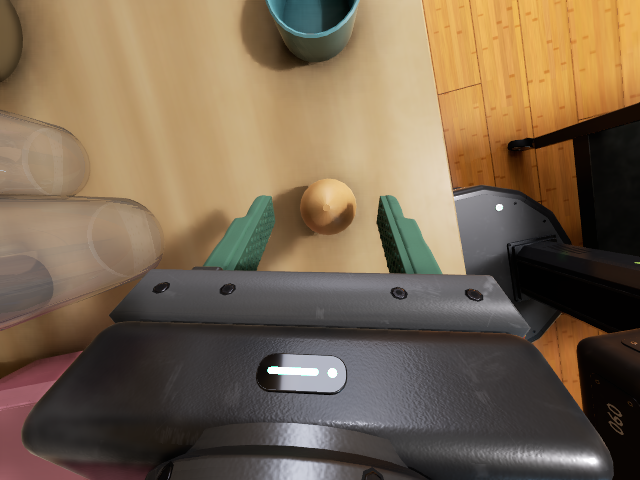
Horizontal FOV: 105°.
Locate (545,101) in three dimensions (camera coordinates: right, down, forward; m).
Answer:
(0.814, -0.500, 0.888)

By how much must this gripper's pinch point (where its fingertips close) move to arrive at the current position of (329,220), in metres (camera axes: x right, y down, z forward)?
(0.003, 0.007, 0.011)

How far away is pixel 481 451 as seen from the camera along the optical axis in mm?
42

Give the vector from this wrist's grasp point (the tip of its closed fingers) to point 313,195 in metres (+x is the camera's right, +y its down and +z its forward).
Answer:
(-0.008, -0.011, 0.011)

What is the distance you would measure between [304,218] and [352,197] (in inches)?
1.57

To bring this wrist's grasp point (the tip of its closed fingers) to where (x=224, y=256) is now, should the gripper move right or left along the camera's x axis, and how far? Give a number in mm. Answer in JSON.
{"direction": "left", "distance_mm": 45}

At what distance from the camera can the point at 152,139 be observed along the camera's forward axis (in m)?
0.237

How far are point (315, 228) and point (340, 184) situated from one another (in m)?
0.038

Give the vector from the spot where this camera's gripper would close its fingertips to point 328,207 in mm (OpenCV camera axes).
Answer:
(2, -2, 6)

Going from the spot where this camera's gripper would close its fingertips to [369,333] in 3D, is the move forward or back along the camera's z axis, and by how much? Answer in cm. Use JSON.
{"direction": "back", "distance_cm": 10.3}

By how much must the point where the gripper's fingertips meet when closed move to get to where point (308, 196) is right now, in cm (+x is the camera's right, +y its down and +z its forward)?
(-1.2, -1.1, 1.7)

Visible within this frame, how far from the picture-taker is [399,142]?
0.223 metres

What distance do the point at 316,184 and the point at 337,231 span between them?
0.039 meters

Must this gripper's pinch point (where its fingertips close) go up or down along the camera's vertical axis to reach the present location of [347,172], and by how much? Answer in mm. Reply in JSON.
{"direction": "up", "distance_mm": 43}

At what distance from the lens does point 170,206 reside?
245 millimetres

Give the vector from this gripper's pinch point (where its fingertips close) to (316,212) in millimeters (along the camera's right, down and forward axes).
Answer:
(-6, 1, 10)

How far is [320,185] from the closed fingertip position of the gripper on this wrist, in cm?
2.6

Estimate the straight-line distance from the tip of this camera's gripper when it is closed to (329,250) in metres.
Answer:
0.085

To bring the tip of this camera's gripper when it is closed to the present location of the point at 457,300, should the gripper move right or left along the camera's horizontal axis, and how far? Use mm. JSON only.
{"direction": "right", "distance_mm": 34}

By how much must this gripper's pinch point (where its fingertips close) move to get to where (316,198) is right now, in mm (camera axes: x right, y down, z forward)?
(-6, -9, 9)
